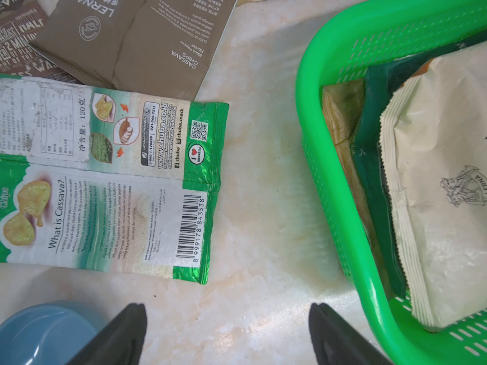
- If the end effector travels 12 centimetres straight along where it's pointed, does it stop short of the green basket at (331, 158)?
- No
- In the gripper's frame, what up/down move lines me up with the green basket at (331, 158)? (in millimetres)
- Up: 44 millimetres
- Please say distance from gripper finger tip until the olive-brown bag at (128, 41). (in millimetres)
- 249 millimetres
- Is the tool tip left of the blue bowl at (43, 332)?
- No
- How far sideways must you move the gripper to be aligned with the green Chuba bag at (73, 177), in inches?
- Left: 6.1 inches
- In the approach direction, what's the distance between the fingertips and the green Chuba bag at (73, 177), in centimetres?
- 13.6 centimetres
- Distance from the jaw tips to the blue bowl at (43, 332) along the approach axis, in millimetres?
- 61 millimetres
